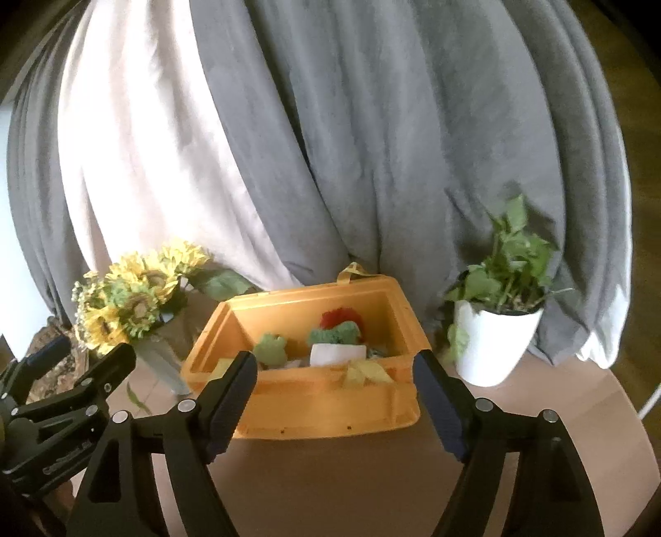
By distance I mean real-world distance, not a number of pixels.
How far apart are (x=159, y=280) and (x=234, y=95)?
0.998 feet

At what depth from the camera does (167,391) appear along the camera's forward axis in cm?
39.4

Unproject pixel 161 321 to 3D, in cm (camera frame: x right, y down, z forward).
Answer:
(-25.9, 5.5, 31.4)

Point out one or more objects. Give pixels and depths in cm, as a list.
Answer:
- orange plastic bin (322,405): 28.1 cm
- white tag (338,354): 31.2 cm
- green plant (495,335): 26.9 cm

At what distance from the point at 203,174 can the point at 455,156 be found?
16.25 inches

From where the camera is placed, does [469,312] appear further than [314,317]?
No

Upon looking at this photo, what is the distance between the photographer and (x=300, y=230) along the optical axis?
0.390 meters

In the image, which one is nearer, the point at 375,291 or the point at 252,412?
the point at 252,412

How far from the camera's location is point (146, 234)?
1.260 feet

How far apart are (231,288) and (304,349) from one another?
0.540 feet

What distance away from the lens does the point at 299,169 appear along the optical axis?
0.327 m

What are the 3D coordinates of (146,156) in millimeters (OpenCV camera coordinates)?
(-347, -234, 327)

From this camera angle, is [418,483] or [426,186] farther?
[426,186]

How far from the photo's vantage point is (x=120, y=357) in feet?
0.334

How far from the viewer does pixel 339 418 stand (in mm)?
300

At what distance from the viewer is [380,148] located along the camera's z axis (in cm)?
35.7

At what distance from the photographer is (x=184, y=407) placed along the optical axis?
0.065 metres

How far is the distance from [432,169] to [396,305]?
19.4cm
